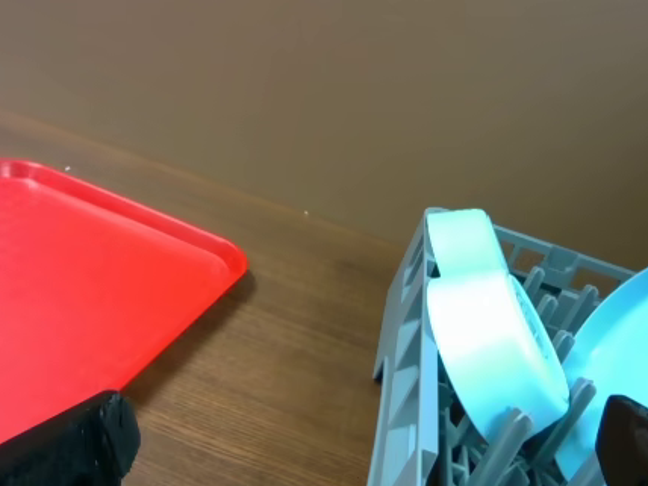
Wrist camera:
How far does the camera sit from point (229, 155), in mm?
Its depth is about 642 millimeters.
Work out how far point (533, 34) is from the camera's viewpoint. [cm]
I'd estimate 50.5 centimeters.
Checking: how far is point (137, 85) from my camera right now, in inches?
Roughly 24.8 inches.
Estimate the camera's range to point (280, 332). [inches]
I'd estimate 16.4 inches.
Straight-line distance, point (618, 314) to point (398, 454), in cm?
My estimate is 24.1 centimeters.
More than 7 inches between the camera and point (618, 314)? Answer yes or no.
yes
